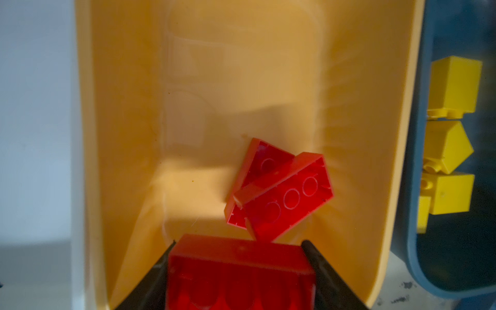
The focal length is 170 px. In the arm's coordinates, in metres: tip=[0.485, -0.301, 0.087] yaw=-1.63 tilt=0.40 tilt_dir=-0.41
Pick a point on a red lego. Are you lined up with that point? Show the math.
Red lego: at (226, 273)
Going straight down, the gripper lands at: (229, 218)
Gap right in the image ≈ -0.008 m
Gap up in the image ≈ 0.013 m, ignoring height (the point only appears below the landing spot because of the viewpoint)
Image right, in the arm's axes = (cos(yaw), sin(yaw)) = (cos(-1.63), sin(-1.63)) = (-0.059, -0.998)
Image up, in the arm's axes = (-sin(yaw), cos(yaw)) = (0.998, -0.059)
Move = gap right · image right + gap up · image up = -0.008 · (-0.059, -0.998) + 0.013 · (0.998, -0.059) = (0.013, 0.007) m
Goal = tip + move = (0.485, -0.301) + (0.013, 0.007) = (0.498, -0.294) m
Distance to move = √(0.013² + 0.007²) = 0.015 m
Lined up (within 0.02 m)? 0.015 < 0.02, so yes
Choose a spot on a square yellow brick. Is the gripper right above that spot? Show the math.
Square yellow brick: at (434, 184)
Going straight down, the gripper lands at: (229, 218)
Gap right in the image ≈ 0.174 m
Gap up in the image ≈ 0.019 m
Image right, in the arm's axes = (cos(yaw), sin(yaw)) = (cos(-1.63), sin(-1.63)) = (-0.059, -0.998)
Image up, in the arm's axes = (-sin(yaw), cos(yaw)) = (0.998, -0.059)
Move = gap right · image right + gap up · image up = 0.174 · (-0.059, -0.998) + 0.019 · (0.998, -0.059) = (0.009, -0.175) m
Goal = tip + move = (0.485, -0.301) + (0.009, -0.175) = (0.494, -0.476) m
Distance to move = √(0.009² + (-0.175)²) = 0.175 m
Lined up (within 0.02 m)? 0.175 ≥ 0.02, so no
